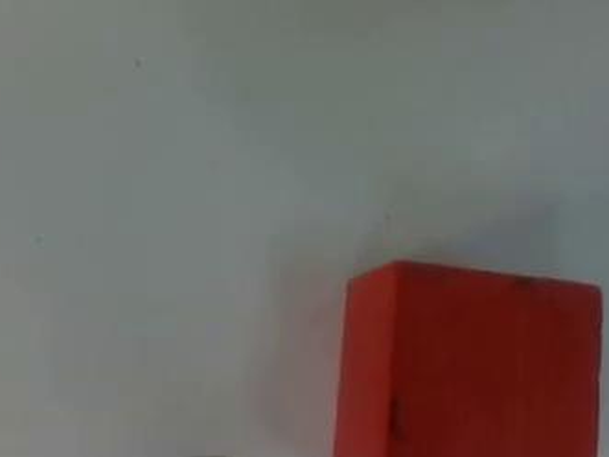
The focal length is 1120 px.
Which one is more distant from the lens: the red cube near x=471, y=384 or the spot at pixel x=286, y=203?
[A] the spot at pixel x=286, y=203 [B] the red cube near x=471, y=384

A

Work out how far the spot at pixel x=403, y=281 is from the camera's viewpoint.
[A] 1.9 inches [B] 9.7 inches [C] 5.6 inches [D] 3.2 inches

B

For this image, determine the depth of the spot at pixel x=275, y=109.
[A] 6.9 inches [B] 11.7 inches

B

